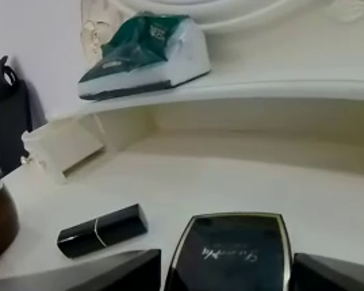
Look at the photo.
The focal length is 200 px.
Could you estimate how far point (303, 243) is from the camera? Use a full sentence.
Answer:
The distance from the camera to point (303, 243) is 109 mm.
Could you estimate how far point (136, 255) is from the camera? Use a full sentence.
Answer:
The distance from the camera to point (136, 255) is 86 mm.
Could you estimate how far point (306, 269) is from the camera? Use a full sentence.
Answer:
The distance from the camera to point (306, 269) is 60 mm.
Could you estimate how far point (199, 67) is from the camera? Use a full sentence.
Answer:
The distance from the camera to point (199, 67) is 220 mm.
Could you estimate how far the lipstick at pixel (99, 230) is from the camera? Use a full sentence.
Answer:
The distance from the camera to the lipstick at pixel (99, 230) is 151 mm.
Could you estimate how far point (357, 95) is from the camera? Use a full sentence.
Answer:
The distance from the camera to point (357, 95) is 92 mm.
